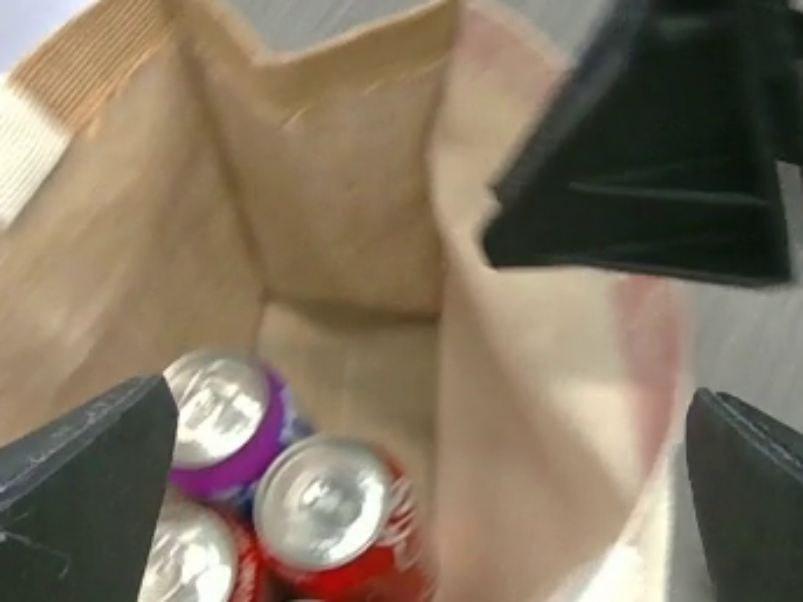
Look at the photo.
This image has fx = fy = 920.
Operator: After turning the picture upside down, would the red Coke can near column 211, row 584 end up nearer the bottom edge than the purple-sided can near column 236, row 409?
(A) yes
(B) no
Robot: B
Operator: Scanning upward from the bottom edge of the image, which of the red Coke can near column 211, row 584 or the purple-sided can near column 236, row 409 do you hit last?
(A) the purple-sided can
(B) the red Coke can
Robot: A
